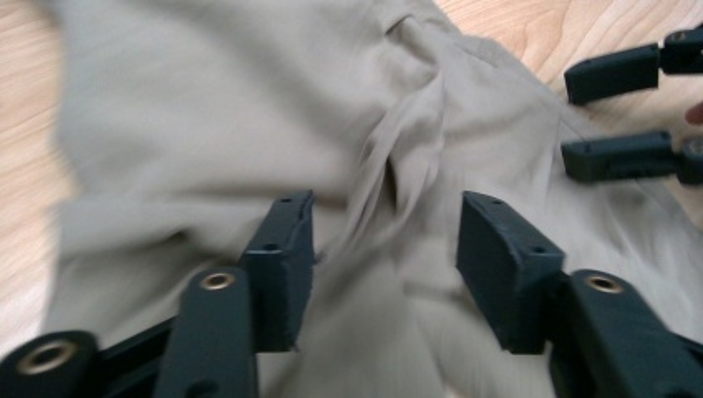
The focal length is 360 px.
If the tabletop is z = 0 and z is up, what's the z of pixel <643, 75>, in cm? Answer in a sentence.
It's 2.8 centimeters up.
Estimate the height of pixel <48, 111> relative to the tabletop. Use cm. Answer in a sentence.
It's 0.0 centimeters up.
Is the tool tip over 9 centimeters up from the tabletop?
No
